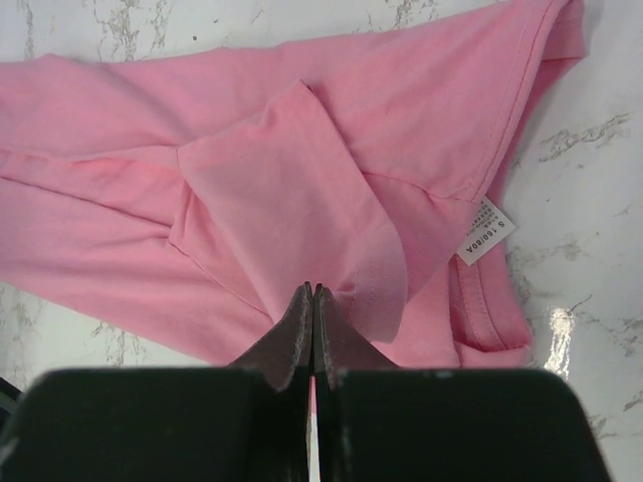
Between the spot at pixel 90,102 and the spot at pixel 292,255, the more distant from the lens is the spot at pixel 90,102.
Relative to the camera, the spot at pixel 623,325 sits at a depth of 17.9 centimetres.
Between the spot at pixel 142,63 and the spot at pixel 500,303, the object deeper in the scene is the spot at pixel 142,63.
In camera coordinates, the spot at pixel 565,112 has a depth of 19.3 centimetres.
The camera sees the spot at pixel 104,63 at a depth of 34.9 centimetres.
